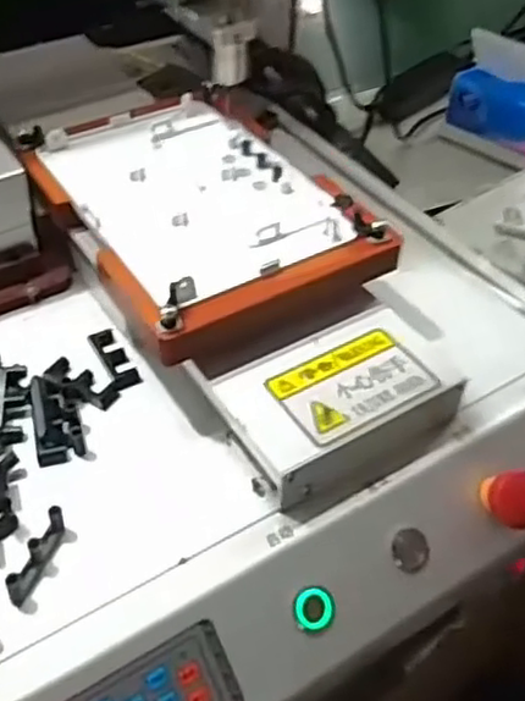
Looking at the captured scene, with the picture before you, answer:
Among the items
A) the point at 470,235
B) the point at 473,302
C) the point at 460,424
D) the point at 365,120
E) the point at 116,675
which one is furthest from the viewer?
the point at 365,120

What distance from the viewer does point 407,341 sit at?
44.9 cm

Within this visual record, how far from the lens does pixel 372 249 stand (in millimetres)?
460

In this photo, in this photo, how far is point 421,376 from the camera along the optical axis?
0.429m

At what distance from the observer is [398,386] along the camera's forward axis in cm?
42.5

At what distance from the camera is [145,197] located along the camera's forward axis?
1.553 ft

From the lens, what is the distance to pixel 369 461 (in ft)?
1.365

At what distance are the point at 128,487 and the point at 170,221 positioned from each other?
6.08 inches

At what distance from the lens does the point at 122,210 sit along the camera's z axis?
1.512ft

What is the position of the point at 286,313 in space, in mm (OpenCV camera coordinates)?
(13, -22, 442)

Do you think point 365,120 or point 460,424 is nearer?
point 460,424

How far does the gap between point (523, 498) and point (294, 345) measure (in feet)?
0.463

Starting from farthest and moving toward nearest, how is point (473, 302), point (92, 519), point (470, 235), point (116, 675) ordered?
point (470, 235) → point (473, 302) → point (92, 519) → point (116, 675)

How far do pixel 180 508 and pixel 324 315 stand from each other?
0.136 meters

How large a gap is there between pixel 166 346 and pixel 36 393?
8.6cm

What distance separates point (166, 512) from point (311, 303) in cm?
14.0

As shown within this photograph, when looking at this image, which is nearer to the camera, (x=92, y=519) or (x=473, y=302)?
(x=92, y=519)

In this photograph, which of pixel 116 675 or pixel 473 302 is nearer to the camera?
pixel 116 675

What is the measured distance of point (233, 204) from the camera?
18.87 inches

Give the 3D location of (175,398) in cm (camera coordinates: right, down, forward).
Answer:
(-5.0, 2.6, 44.6)

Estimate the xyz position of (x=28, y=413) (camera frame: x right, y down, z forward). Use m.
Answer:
(-0.129, 0.033, 0.432)

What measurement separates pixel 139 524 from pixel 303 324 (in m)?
0.141

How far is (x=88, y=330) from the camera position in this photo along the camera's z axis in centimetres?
48.4
